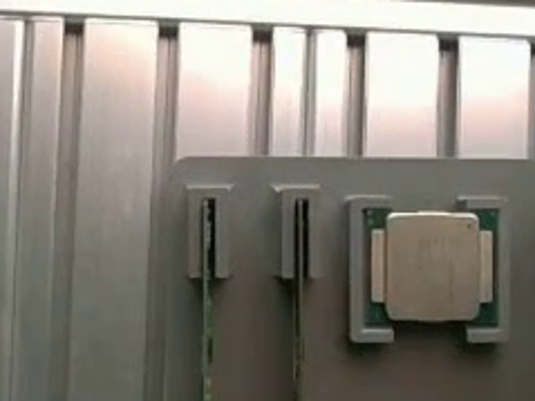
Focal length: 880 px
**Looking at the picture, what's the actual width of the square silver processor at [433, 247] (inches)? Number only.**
1.5

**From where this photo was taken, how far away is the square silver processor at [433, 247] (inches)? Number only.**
13.8

